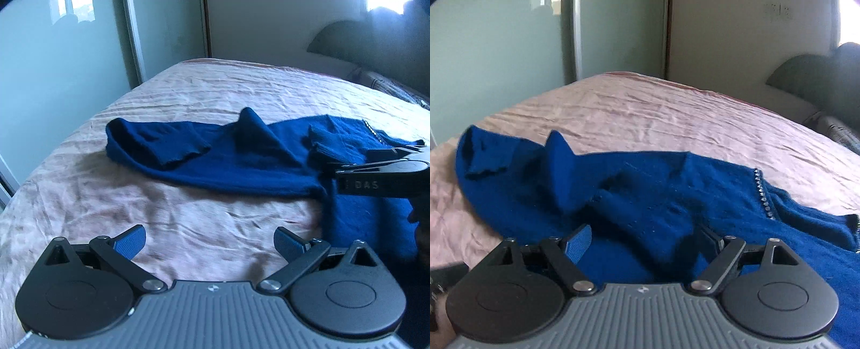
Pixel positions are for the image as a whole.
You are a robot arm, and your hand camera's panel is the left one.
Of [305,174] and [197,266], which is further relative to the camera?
[305,174]

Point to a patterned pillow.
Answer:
(397, 89)

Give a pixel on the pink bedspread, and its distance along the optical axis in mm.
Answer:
[188,89], 409 mm

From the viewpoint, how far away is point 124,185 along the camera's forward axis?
208 millimetres

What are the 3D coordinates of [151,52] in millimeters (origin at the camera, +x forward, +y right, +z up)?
(800, -298, 618)

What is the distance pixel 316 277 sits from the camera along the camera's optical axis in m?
0.060

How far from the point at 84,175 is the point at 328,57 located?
149.1 cm

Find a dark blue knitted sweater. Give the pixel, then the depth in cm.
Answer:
(241, 161), 22.3 cm

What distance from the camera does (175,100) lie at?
364 millimetres

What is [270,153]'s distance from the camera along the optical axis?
223 millimetres

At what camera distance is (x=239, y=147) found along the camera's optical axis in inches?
9.39

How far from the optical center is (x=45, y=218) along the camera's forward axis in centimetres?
17.7

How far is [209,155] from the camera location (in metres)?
0.233

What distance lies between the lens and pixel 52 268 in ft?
0.179

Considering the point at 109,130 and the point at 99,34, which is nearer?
the point at 109,130

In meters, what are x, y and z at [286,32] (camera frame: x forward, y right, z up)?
(1.024, 0.504, 0.992)

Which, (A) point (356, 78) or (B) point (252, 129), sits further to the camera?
(A) point (356, 78)

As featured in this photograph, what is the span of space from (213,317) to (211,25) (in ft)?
5.353

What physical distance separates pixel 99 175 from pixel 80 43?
618 mm

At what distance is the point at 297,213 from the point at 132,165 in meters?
0.180
